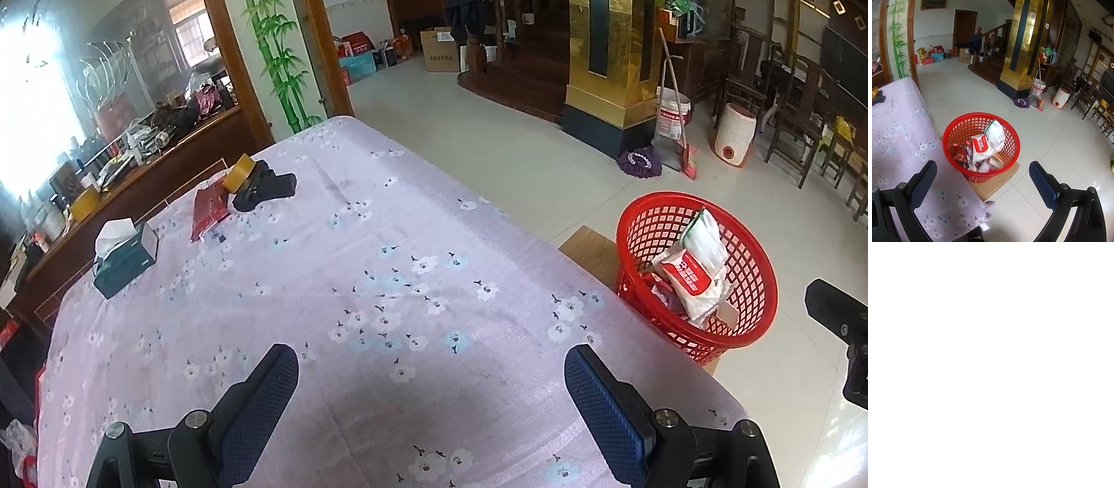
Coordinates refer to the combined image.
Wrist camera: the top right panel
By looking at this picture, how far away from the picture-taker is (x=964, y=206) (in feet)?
0.59

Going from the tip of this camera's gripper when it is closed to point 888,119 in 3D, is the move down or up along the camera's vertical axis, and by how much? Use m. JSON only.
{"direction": "up", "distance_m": 0.059}

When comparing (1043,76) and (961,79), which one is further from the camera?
(961,79)

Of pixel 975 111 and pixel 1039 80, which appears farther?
pixel 1039 80

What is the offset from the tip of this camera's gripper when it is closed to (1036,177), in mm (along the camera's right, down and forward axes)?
(51, 7, -35)

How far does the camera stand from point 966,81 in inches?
89.75

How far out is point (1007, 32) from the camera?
265.1 cm

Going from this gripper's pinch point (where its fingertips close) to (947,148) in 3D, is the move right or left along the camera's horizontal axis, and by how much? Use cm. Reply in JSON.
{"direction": "left", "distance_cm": 10.2}

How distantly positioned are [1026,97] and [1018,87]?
1.136 feet

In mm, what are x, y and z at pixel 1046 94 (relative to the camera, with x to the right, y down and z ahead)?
(1322, -664, 2535)

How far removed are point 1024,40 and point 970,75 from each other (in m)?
1.56

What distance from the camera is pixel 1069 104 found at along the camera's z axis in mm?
2477

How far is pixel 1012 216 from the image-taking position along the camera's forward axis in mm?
725

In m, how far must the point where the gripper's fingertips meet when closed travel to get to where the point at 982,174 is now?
0.12

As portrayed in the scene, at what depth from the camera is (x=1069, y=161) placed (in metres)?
1.23

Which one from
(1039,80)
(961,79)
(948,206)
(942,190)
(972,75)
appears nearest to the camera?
(948,206)

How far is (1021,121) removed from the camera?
1.61 metres

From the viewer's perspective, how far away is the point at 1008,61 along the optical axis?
1743 millimetres

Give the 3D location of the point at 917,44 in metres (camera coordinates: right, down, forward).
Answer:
(-2.561, -2.820, 2.704)

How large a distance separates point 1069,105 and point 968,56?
3.13 m

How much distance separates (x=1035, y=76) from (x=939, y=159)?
6.788 ft

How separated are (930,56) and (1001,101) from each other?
335.1 cm

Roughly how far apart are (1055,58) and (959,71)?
229.5 centimetres

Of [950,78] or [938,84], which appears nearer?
[938,84]

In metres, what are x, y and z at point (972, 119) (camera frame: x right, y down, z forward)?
(-0.067, -0.004, 0.365)

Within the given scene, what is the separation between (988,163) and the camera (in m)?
0.34

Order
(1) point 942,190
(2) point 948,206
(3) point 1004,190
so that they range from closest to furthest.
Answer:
(2) point 948,206, (1) point 942,190, (3) point 1004,190
